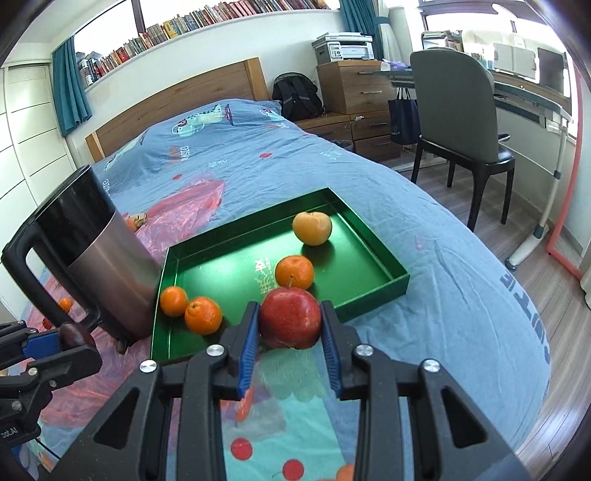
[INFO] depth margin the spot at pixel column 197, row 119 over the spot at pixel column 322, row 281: 33 inches
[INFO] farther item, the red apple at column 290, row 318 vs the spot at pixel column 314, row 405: the spot at pixel column 314, row 405
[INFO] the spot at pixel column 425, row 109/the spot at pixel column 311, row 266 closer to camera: the spot at pixel column 311, row 266
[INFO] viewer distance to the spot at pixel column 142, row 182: 36 inches
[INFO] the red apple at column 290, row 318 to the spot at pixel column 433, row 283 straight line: 8 inches
